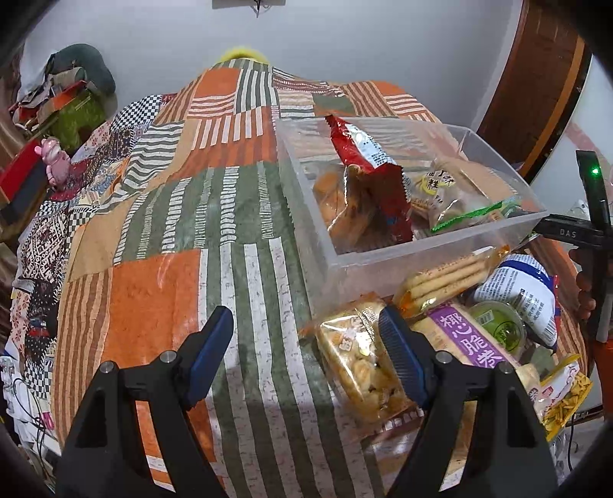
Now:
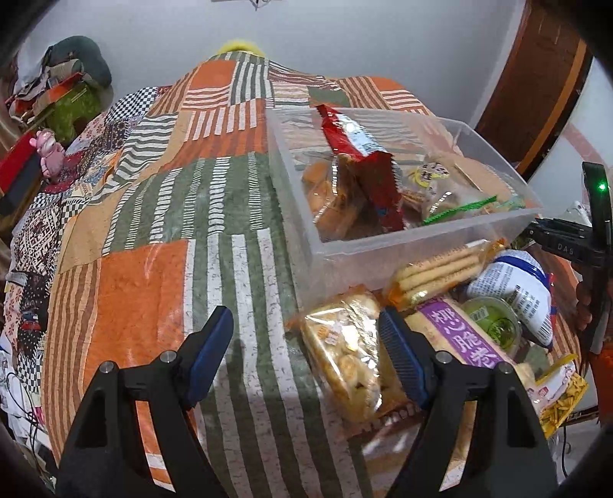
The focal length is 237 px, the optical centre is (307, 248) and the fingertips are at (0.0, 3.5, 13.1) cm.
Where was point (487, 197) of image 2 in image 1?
[492, 203]
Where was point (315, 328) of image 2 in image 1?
[330, 335]
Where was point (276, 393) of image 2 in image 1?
[290, 398]
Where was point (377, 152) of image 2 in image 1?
[387, 164]
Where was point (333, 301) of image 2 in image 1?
[345, 308]
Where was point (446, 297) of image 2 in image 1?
[454, 303]
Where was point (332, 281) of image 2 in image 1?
[344, 289]
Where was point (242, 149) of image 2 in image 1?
[250, 158]
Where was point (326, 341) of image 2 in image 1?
[341, 347]
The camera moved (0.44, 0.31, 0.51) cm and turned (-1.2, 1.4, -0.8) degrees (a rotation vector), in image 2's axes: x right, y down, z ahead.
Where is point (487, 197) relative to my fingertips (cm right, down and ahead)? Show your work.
Match in image 1: (492, 203)
Lens distortion: too large to triangulate
Estimated depth ~ 17.1 cm
Right of the camera ~ 17.0 cm
Down from the camera ~ -4.7 cm
Offset = (right, down, depth) - fingertips = (17.0, -4.7, 17.1) - (0.0, 3.5, 13.1) = (17.0, -8.2, 4.0) cm
Between the fingers? no
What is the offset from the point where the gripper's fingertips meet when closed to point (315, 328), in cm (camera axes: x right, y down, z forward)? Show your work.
Match in image 1: (330, 335)
Lens distortion: small
With the camera's turn undone = (330, 335) rotated by (1.2, -1.4, 0.8) degrees = (323, 330)
Parallax in x = 323 - 315 = 8 px, too small to triangulate
Estimated depth ~ 12.2 cm
Right of the camera ~ 0.5 cm
Down from the camera ~ 4.3 cm
Offset = (right, down, depth) - fingertips = (0.5, 4.3, 12.2) - (0.0, 3.5, 13.1) = (0.5, 0.8, -0.9) cm
Between the fingers? yes
